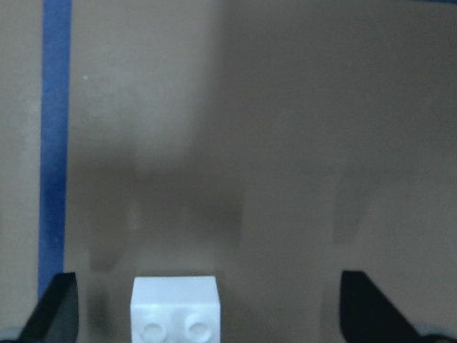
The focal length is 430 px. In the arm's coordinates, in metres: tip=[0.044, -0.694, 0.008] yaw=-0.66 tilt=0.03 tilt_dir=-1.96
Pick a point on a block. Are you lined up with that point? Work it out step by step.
Block: pixel (173, 310)
Where the gripper would land: (208, 262)
Error right in the picture ≈ -0.014 m
Error up in the picture ≈ -0.008 m
Picture right, in the arm's axes = (cos(yaw), sin(yaw)) = (cos(-0.66), sin(-0.66)) = (0.790, -0.613)
Picture up, in the arm's axes = (-sin(yaw), cos(yaw)) = (0.613, 0.790)
Move = error right · picture right + error up · picture up = -0.014 · (0.790, -0.613) + (-0.008) · (0.613, 0.790) = (-0.016, 0.002) m
New position = tip + move = (0.044, -0.694) + (-0.016, 0.002) = (0.028, -0.692) m
Distance to move = √((-0.016)² + 0.002²) = 0.016 m
Lined up (within 0.02 m)? 0.016 < 0.02, so yes
